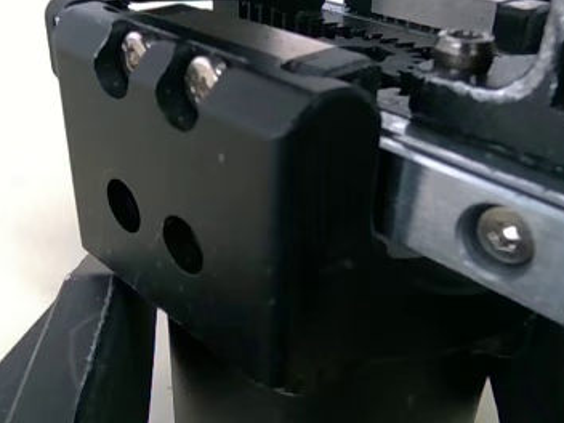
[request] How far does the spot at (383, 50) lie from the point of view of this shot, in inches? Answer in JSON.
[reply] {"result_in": 2.8}
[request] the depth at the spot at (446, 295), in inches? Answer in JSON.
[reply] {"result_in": 2.6}
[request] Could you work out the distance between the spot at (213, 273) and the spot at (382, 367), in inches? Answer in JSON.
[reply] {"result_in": 0.8}
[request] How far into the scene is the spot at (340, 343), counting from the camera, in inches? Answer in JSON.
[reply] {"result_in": 2.5}
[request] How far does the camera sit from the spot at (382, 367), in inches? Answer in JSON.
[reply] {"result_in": 2.7}
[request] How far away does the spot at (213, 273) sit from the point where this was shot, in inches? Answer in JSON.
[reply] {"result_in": 2.4}
